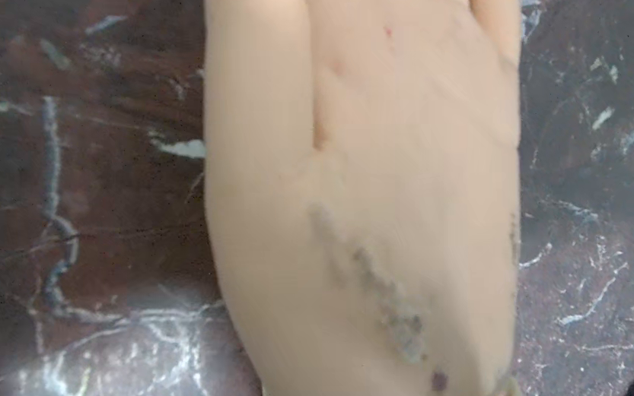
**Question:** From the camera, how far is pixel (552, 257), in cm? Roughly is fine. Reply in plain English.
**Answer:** From the viewpoint of this photo, pixel (552, 257) is 19 cm away.

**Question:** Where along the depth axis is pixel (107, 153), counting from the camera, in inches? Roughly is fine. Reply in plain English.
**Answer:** The range from the camera to pixel (107, 153) is 4 in.

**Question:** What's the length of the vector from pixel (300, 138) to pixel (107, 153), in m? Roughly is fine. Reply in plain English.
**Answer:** In the real scene, pixel (300, 138) and pixel (107, 153) are separated by 0.05 m, point to point.

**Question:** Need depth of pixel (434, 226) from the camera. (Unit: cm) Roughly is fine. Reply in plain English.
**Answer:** The range from the camera to pixel (434, 226) is 10 cm.

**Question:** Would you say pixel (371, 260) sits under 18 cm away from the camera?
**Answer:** Yes.

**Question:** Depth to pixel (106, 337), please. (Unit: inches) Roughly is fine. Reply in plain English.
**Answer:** Pixel (106, 337) has a depth from the camera of 4 in.

